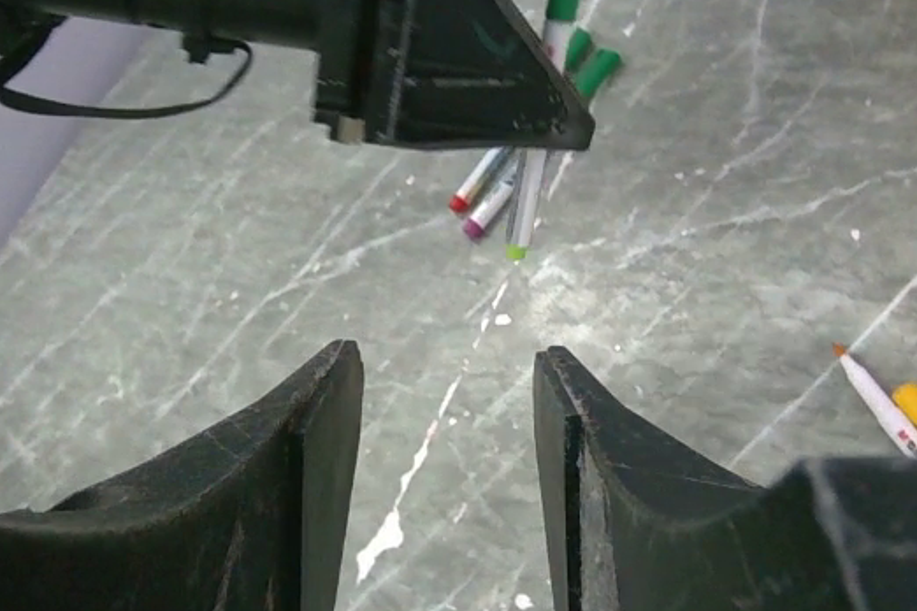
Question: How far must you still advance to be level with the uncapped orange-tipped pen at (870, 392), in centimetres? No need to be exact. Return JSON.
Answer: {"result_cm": 8}

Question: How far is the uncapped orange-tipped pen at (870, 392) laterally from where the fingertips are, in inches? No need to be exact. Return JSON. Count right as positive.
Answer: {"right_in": 7}

